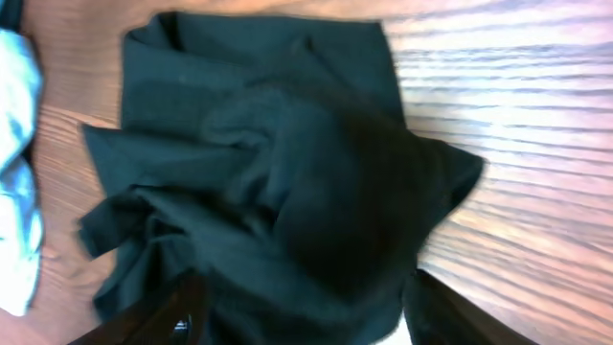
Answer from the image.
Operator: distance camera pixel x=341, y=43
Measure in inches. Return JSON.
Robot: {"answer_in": 7.8}
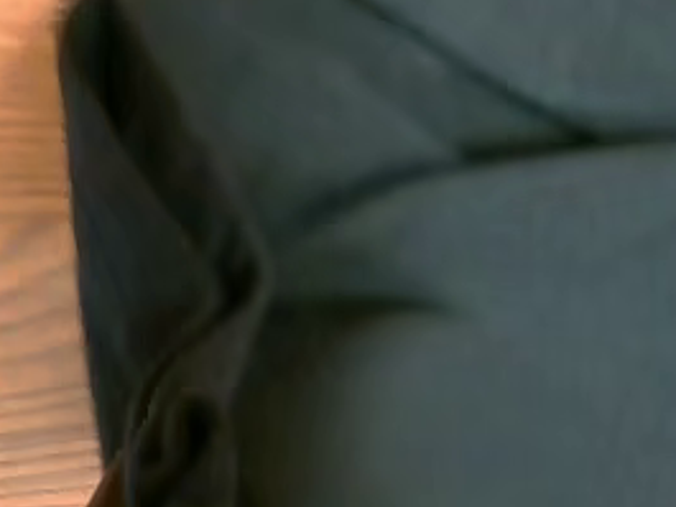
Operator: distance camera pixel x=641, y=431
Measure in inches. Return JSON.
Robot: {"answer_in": 11.2}
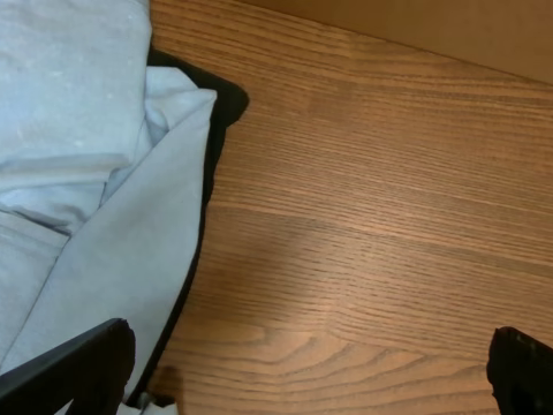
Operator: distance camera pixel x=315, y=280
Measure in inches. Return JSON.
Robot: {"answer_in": 11.6}
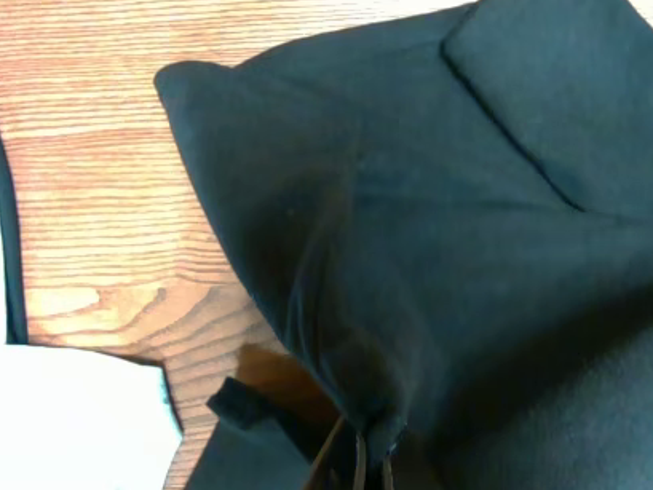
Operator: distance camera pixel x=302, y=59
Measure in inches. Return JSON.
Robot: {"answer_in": 11.4}
